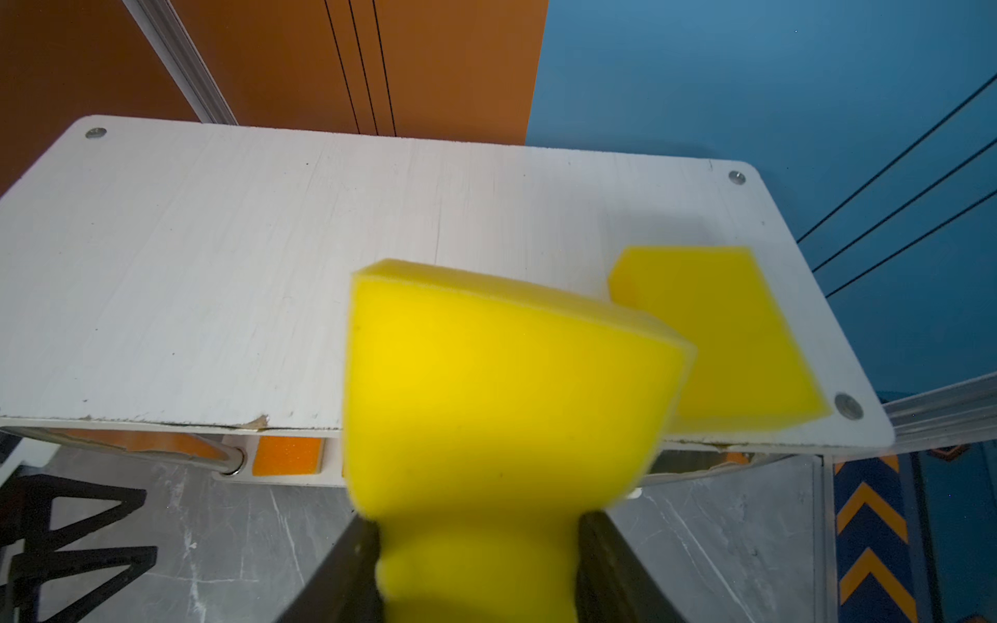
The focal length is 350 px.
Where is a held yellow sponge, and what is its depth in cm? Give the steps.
Location: (501, 388)
Opposite edges: (343, 434), (639, 479)
Apparent size = √((639 - 343)² + (479 - 434)²) = 299 px
True size ≈ 6.6 cm
Distance = focal length × true size / apparent size = 350 × 6.6 / 299 = 7.7 cm
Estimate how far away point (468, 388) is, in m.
0.071
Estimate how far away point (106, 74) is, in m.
0.529
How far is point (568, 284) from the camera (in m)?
0.204
